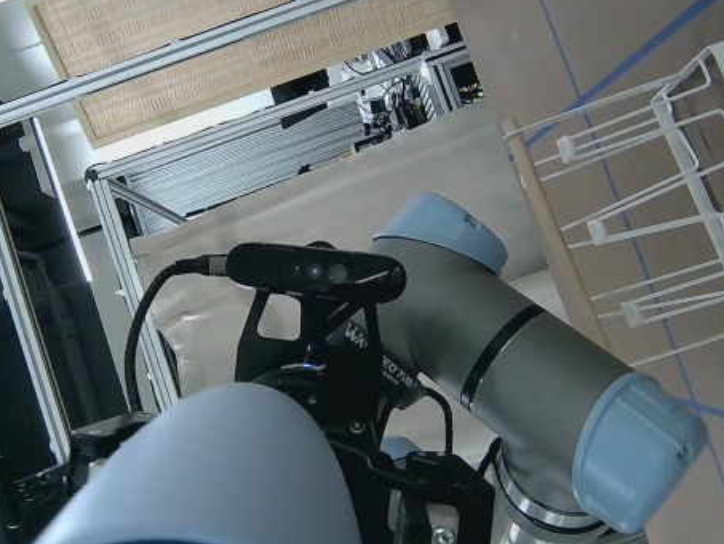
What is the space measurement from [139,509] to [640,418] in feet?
1.067

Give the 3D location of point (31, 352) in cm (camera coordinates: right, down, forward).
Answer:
(-58.4, 14.3, 126.6)

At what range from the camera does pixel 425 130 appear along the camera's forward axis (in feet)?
6.225

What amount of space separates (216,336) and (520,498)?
1.520m

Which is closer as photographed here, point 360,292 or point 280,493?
point 280,493

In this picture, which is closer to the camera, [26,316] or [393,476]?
[393,476]

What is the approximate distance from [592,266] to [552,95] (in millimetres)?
261

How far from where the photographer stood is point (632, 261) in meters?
0.967

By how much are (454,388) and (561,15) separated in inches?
24.59

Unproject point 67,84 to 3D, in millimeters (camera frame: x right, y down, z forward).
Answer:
(-544, -348, 1318)

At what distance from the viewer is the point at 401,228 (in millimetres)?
484

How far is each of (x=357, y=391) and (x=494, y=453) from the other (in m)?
0.166

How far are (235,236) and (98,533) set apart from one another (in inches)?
73.24

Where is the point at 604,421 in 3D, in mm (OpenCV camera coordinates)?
(125, 77, 396)

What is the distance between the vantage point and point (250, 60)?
1798 mm

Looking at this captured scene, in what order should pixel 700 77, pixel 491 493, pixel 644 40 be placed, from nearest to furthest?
pixel 491 493
pixel 700 77
pixel 644 40

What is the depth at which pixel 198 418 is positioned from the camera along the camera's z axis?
16.0 cm

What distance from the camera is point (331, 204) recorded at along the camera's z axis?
191.5 cm

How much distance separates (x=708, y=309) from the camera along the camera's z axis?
2.656 ft

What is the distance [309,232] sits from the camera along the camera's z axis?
191.6 cm

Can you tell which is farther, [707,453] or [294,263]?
[707,453]

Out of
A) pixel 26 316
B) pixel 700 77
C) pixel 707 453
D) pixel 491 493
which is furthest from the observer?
pixel 26 316

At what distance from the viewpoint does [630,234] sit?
0.674 m
